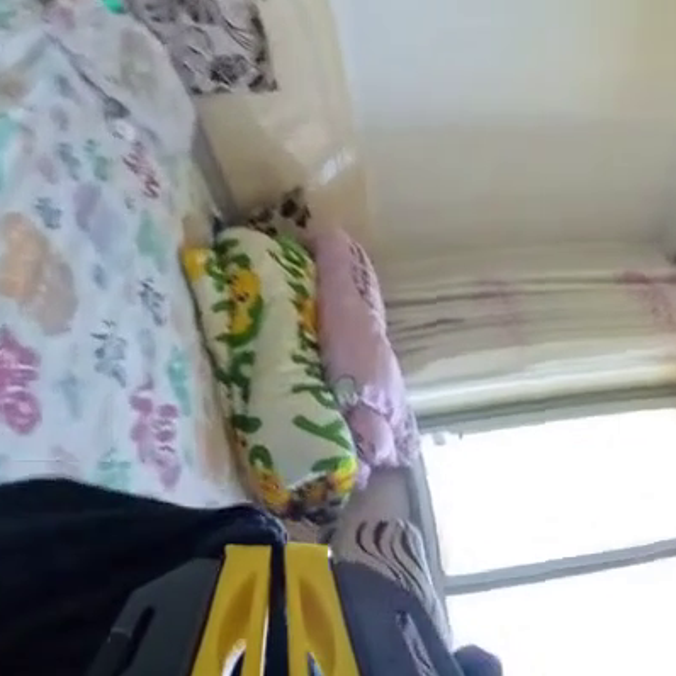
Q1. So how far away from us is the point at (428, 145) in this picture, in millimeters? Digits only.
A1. 1984

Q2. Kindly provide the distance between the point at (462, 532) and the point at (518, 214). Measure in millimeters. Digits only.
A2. 1489

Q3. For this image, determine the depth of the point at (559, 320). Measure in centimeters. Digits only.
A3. 201.6

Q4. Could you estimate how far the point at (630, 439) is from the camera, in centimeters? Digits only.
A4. 193.6

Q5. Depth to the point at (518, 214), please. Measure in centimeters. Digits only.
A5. 225.9

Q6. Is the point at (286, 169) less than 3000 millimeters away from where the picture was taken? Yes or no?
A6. Yes.

